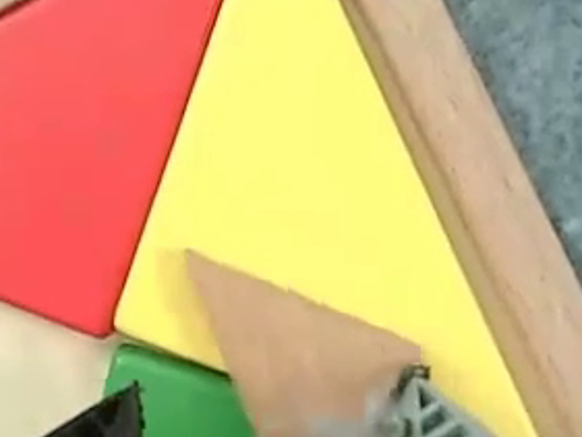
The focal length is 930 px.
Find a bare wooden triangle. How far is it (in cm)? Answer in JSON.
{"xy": [286, 384], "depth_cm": 12.3}
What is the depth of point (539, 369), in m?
0.131
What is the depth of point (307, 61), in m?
0.129
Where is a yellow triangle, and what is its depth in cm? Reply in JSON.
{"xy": [293, 185], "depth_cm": 13.1}
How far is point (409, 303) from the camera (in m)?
0.130
